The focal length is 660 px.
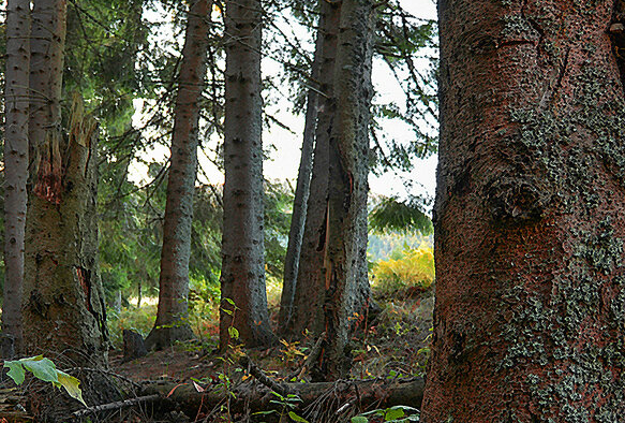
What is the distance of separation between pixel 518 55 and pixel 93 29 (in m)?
12.5

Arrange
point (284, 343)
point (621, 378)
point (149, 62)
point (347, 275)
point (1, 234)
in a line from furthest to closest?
point (1, 234)
point (149, 62)
point (284, 343)
point (347, 275)
point (621, 378)

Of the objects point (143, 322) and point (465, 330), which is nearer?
point (465, 330)

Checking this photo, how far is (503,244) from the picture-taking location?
6.23ft

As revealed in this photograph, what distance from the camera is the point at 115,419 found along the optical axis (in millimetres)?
4165

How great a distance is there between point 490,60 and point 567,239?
565 millimetres

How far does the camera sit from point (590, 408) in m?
1.85

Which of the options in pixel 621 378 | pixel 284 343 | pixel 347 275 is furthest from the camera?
pixel 284 343

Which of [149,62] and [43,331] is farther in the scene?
[149,62]

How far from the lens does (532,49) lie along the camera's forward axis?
6.56 ft

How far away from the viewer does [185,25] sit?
958 cm

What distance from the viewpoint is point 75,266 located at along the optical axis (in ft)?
16.3

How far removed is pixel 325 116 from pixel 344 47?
2.29m

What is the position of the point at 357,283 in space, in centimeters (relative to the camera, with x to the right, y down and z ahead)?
(44, 75, 675)

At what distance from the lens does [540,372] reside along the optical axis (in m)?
1.83

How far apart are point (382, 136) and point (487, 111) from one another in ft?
31.4

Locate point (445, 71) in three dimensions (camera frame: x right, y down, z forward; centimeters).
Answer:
(41, -43, 215)

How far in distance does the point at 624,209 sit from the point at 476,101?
1.72 feet

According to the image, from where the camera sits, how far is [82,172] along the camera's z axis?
5.14 m

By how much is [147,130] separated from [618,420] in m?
10.1

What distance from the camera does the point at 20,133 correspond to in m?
7.73

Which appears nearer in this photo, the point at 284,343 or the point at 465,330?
the point at 465,330

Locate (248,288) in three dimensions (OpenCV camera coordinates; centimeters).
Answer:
(-83, 97, 817)
